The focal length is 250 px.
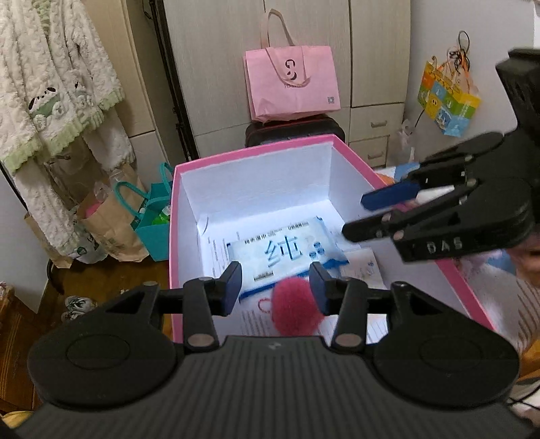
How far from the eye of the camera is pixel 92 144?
0.80m

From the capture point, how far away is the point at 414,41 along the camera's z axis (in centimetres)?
85.9

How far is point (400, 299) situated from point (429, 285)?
138mm

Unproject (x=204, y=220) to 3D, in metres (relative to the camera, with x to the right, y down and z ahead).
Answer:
(-0.094, 0.016, 0.338)

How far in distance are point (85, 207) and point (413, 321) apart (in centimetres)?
112.7

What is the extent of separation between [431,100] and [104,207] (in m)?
1.32

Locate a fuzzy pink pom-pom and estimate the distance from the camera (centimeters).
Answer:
(294, 306), 22.3 centimeters

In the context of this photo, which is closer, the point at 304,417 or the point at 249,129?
the point at 304,417

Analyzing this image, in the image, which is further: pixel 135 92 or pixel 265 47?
pixel 135 92

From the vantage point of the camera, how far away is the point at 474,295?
0.13 metres

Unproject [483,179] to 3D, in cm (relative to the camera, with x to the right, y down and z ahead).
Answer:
(12.8, -1.8, 11.2)

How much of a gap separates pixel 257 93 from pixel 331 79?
10.75 inches

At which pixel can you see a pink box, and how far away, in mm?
[253,154], 298 mm

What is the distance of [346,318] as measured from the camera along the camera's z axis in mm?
70

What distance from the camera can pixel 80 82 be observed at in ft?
1.91

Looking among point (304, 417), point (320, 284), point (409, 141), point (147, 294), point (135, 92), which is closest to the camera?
point (304, 417)

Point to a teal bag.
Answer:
[152, 223]

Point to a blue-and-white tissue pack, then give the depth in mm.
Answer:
[284,250], 290 mm

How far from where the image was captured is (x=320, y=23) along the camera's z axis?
76.5 cm

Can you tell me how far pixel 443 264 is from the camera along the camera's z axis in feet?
0.53

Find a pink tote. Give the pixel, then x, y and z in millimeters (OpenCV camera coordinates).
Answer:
(292, 84), at (68, -429, 800)

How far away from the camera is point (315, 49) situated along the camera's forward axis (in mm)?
768
